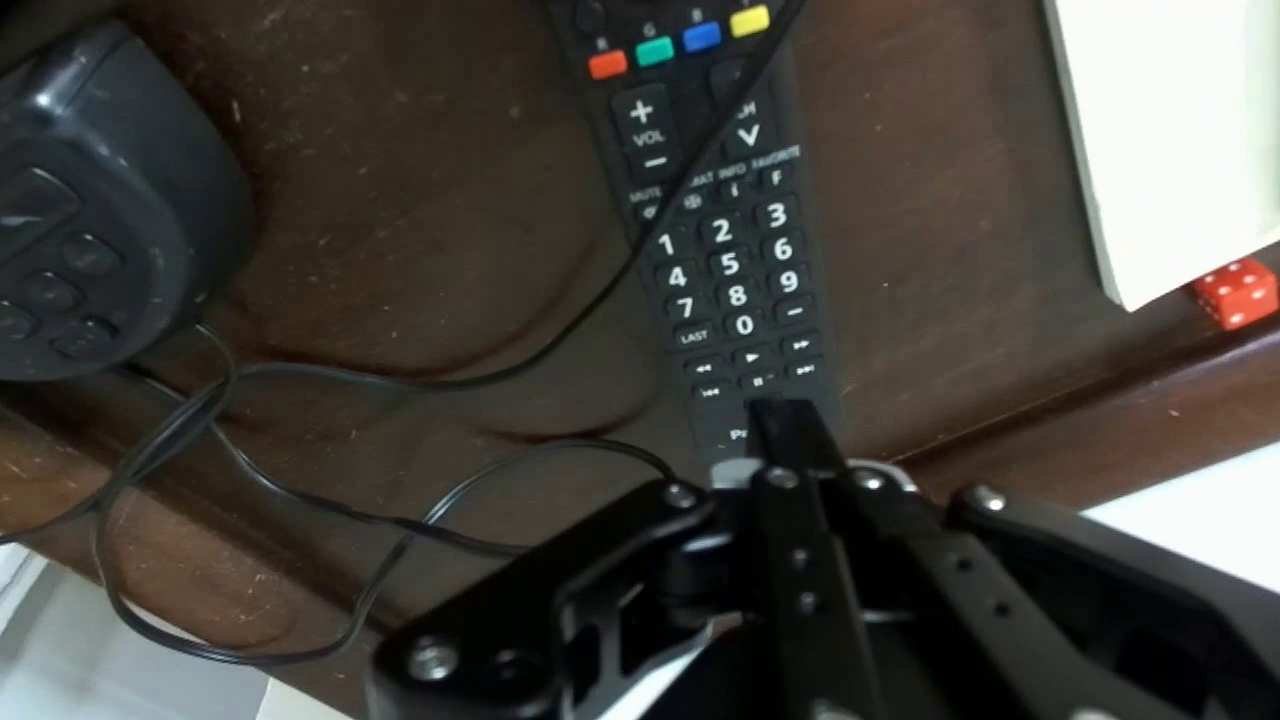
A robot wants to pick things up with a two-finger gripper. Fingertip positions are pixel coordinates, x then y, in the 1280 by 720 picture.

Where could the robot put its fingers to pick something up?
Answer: [[637, 139], [732, 192]]

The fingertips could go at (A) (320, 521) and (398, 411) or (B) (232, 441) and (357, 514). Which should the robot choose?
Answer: A

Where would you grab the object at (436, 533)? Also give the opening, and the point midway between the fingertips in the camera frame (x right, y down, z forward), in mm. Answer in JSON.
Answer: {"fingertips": [[369, 501], [416, 439]], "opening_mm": 40, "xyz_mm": [-90, 39, 263]}

